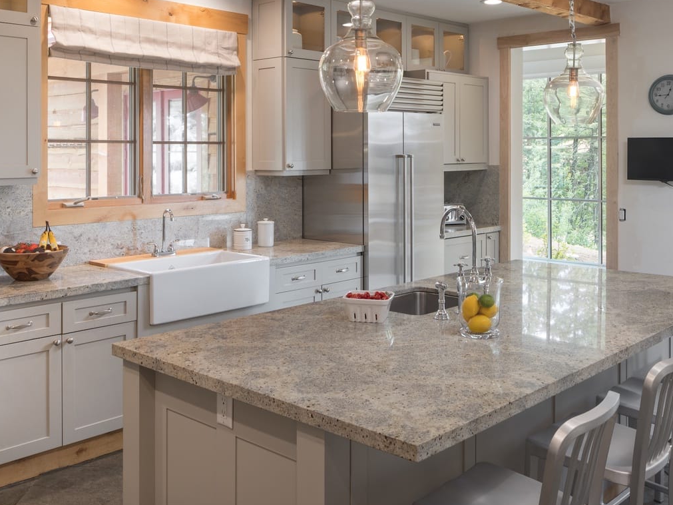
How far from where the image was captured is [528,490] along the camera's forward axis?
7.27ft

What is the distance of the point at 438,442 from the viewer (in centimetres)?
182

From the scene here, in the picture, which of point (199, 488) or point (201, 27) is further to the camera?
point (201, 27)

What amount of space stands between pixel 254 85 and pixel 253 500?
351 cm

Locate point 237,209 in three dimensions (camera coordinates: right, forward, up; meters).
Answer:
(-0.67, 5.24, 0.29)

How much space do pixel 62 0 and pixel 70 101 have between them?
0.55 metres

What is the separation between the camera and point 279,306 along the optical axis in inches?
189

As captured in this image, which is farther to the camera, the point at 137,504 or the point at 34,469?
the point at 34,469

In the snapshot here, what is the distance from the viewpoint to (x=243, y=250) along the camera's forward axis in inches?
199

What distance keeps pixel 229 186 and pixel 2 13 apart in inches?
75.3

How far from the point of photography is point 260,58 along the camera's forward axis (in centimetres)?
516

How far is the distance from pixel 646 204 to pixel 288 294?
2816mm

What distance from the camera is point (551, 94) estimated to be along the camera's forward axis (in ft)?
11.0

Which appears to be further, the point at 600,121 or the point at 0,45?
the point at 600,121

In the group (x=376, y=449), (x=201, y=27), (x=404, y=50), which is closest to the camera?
(x=376, y=449)

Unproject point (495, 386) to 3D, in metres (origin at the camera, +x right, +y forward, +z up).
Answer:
(0.45, 2.21, -0.38)

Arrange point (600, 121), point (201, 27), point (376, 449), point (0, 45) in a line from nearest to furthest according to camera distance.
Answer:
point (376, 449)
point (0, 45)
point (201, 27)
point (600, 121)

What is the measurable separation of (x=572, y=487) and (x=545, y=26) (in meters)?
4.84

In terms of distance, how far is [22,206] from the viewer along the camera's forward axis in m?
4.13

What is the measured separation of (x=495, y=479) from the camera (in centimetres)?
227

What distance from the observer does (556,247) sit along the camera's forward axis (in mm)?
8428

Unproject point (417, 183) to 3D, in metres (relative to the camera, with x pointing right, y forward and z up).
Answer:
(0.57, 5.52, 0.49)

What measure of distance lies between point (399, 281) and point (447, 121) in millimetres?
1417
